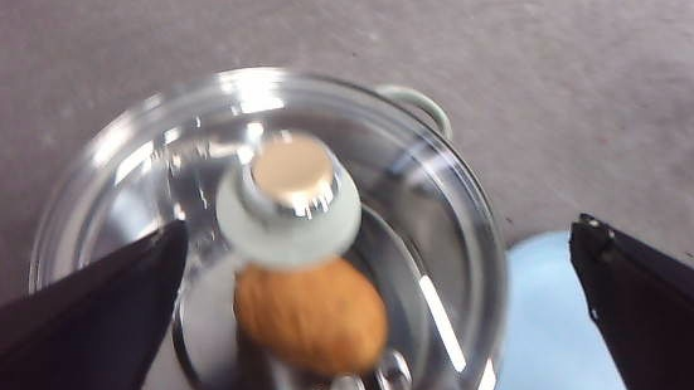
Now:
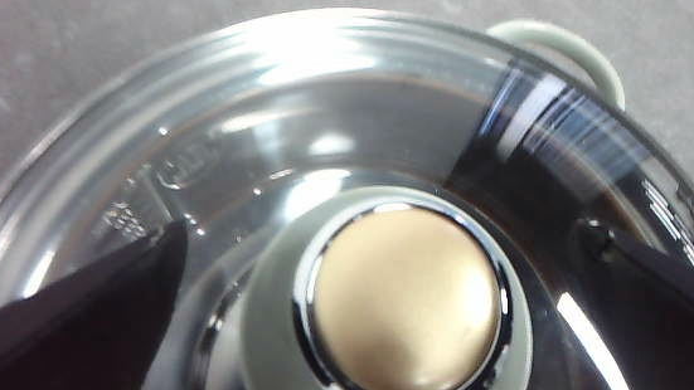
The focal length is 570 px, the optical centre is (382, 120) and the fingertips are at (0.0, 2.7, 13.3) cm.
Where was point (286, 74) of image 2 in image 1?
[247, 108]
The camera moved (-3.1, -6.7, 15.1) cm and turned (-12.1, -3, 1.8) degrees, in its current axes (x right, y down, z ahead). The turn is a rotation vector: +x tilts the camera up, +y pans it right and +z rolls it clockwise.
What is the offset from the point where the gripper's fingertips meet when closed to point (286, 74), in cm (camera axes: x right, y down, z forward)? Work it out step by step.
Same point in image 1: (247, 108)
Lens distortion: small
Corrected for the turn = (247, 108) rotated by (12.1, 3, -1.8) degrees = (273, -10)
Disparity in y = -10 − 74 = -84 px
Pixels from centre = -10 − 120 = -130 px
Depth = (focal length × move down − pixels from centre × move ahead) ÷ disparity = (570 × (-6.7) − (-130) × 15.1) ÷ (-84) = (-3819 − (-1963)) ÷ (-84) = -1856 ÷ (-84) = 22.1 cm
Right of the camera = (x − centre x) × depth ÷ focal length = (286 − 382) × 22.1 ÷ 570 = -3.7 cm
Down from the camera = (y − centre y) × depth ÷ focal length = (74 − 120) × 22.1 ÷ 570 = -1.8 cm
From the fingertips = (right, down, depth) − fingertips = (-3.7, -1.8, 22.1) − (0.0, 2.7, 13.3) = (-3.7, -4.5, 8.8) cm
Between the fingers? no
